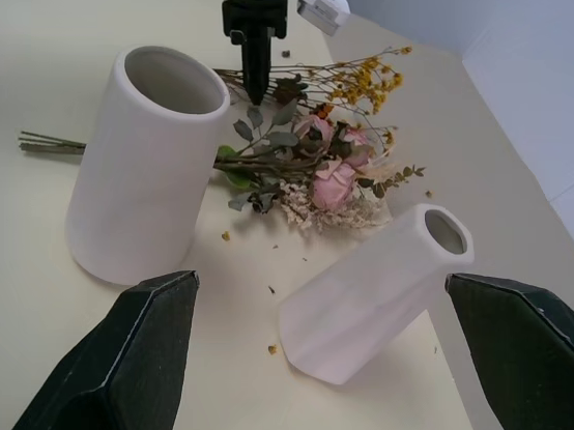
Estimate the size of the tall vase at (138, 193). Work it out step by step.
Physical size ≈ 14.6 cm
Endpoints: (113, 282), (179, 53)
Size in pixels = sqrt((179 - 113)^2 + (282 - 53)^2) = 238 px
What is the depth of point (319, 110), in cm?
46.3
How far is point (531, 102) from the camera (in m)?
0.720
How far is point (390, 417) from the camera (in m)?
0.324
